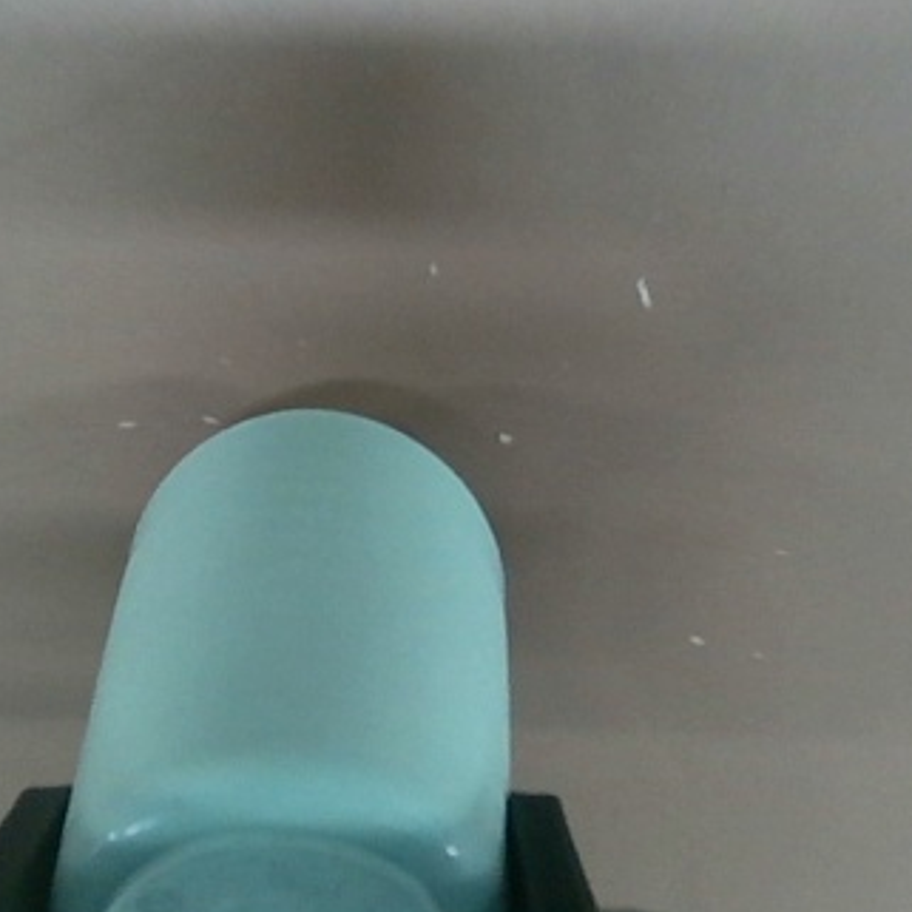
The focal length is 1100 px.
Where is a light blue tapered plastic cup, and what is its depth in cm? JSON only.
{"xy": [279, 885], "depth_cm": 12.3}
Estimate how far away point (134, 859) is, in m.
0.12
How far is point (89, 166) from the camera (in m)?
0.20
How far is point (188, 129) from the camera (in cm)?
19.7
